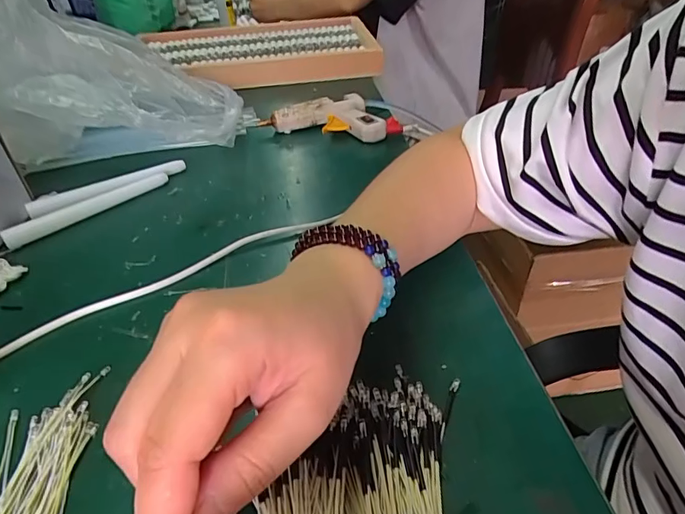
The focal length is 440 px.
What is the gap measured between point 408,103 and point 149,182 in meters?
0.717

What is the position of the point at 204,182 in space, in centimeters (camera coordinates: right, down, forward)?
(-14.4, -7.8, 46.2)

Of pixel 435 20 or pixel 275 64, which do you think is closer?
pixel 275 64

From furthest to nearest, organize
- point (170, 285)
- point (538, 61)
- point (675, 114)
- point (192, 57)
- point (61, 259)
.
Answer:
point (538, 61) → point (192, 57) → point (61, 259) → point (170, 285) → point (675, 114)

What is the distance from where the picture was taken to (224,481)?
0.440 ft

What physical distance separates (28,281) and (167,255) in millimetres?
103

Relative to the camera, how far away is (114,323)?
11.93 inches

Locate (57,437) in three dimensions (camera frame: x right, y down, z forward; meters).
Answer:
(-0.150, 0.095, 0.232)

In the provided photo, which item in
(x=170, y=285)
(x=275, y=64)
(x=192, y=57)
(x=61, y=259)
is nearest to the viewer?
(x=170, y=285)

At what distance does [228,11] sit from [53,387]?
952 mm

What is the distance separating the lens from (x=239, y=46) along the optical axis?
31.33 inches

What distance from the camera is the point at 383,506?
189 millimetres

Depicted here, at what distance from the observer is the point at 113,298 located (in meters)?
0.318

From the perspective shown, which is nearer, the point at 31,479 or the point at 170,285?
the point at 31,479

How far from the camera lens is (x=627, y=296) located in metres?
0.267

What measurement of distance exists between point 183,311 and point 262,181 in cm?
32.8

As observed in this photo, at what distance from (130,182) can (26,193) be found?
9.0 centimetres

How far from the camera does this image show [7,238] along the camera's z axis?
14.87 inches

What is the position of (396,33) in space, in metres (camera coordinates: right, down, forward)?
(0.116, -0.476, 0.940)

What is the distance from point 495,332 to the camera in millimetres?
371

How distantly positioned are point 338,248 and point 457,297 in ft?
0.633

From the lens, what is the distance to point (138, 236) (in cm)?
38.6

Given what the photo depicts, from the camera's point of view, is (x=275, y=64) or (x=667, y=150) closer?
(x=667, y=150)
